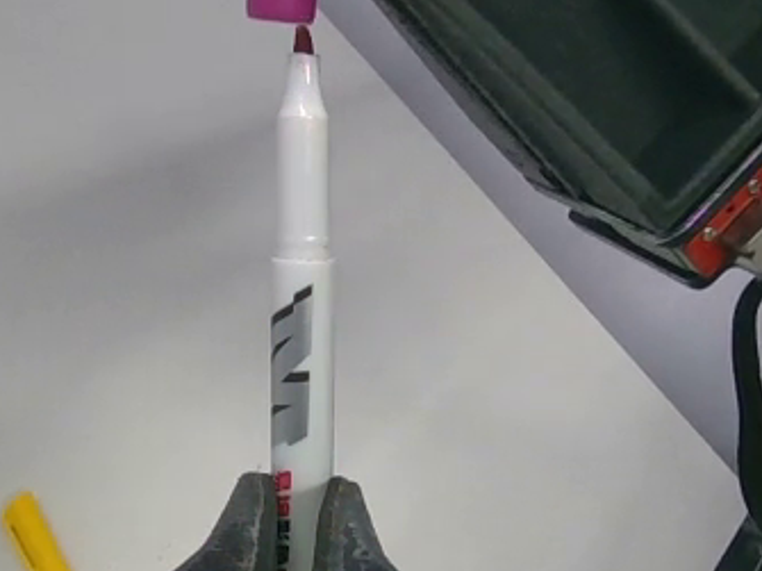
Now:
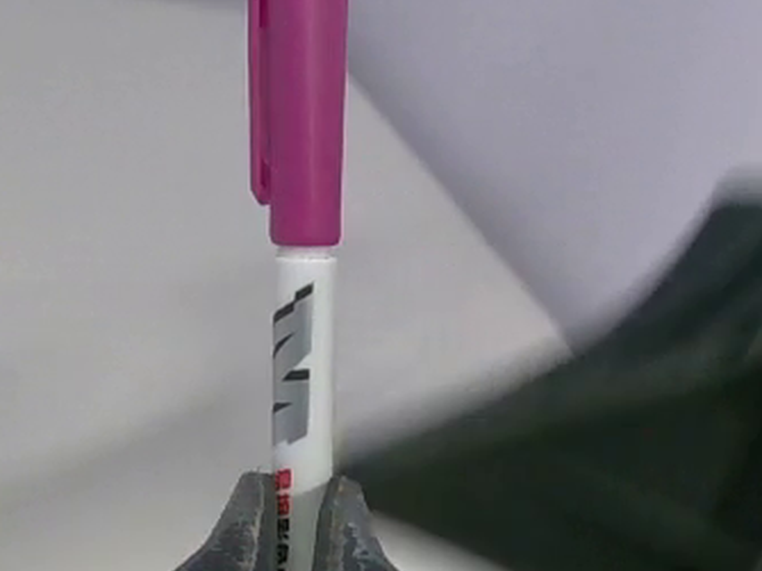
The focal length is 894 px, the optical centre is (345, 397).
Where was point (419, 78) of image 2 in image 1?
out of view
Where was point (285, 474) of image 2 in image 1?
on the gripper
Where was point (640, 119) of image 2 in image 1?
out of view
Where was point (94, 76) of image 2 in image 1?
out of view
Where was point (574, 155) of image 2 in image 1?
out of view
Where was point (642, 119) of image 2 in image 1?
out of view
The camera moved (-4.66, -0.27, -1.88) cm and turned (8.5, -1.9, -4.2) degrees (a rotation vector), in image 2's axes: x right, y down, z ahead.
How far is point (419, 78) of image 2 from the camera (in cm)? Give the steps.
Same point in image 1: out of view, so can't triangulate
Depth by eye ≈ 79.0 cm
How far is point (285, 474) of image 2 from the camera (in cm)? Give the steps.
Same point in image 1: it moves with the camera, so can't triangulate
Depth by eye ≈ 13.4 cm
